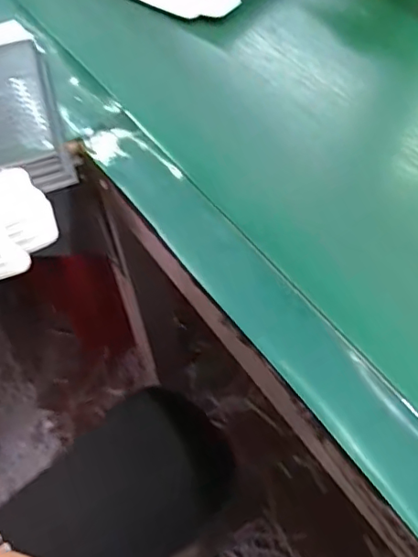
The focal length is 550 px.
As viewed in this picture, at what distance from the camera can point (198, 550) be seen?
0.994 m

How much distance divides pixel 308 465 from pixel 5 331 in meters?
0.705

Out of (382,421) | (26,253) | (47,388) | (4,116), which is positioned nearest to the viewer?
(382,421)

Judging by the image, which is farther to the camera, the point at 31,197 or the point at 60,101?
the point at 60,101

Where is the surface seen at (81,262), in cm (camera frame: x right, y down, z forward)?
(-28.9, -3.8, 127.0)

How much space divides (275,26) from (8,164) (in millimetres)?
398

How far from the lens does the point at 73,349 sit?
1.235m

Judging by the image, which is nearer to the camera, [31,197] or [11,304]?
[31,197]

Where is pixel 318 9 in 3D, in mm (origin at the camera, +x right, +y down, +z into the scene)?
(145, -355, 697)

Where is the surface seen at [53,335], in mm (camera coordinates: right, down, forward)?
(-343, 123, 1243)

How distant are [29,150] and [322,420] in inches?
12.42

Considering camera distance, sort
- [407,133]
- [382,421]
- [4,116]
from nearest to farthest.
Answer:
[382,421] < [4,116] < [407,133]

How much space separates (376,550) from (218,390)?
0.404 metres

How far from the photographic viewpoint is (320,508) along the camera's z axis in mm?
1055

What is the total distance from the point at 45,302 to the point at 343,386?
102.7 centimetres

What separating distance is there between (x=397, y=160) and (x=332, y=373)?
548 millimetres

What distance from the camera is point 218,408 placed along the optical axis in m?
1.147

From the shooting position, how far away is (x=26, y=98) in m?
0.497

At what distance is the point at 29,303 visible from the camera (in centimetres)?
127.1

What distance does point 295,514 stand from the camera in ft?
3.483

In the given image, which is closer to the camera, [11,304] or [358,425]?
[358,425]

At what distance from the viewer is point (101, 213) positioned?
566 mm

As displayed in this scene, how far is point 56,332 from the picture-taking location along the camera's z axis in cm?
124.6
